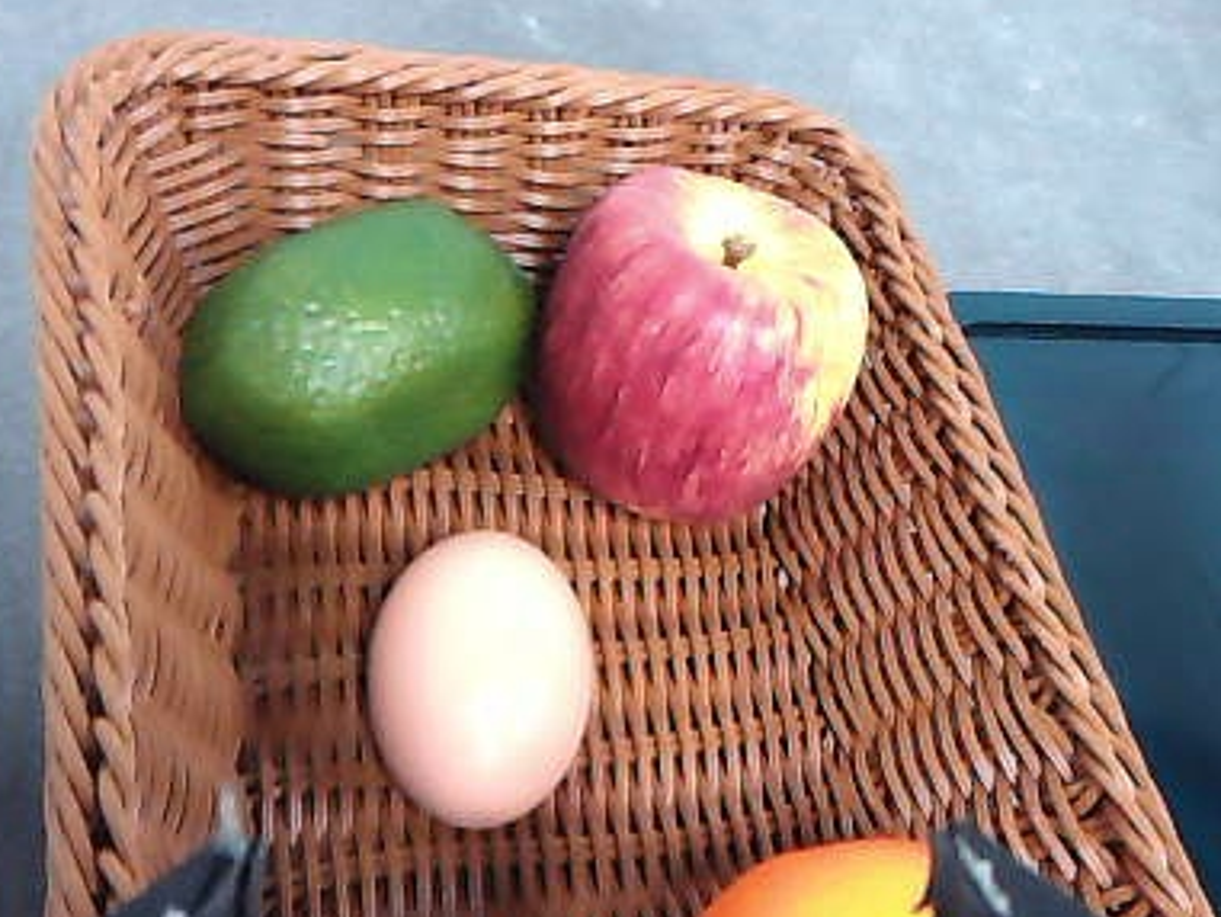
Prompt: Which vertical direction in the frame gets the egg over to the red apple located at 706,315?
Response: up

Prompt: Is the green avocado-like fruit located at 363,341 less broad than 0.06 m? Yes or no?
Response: no

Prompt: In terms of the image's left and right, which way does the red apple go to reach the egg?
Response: left

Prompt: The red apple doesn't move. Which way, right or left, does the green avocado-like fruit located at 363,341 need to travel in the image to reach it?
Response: right

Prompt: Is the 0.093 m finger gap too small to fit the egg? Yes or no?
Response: no

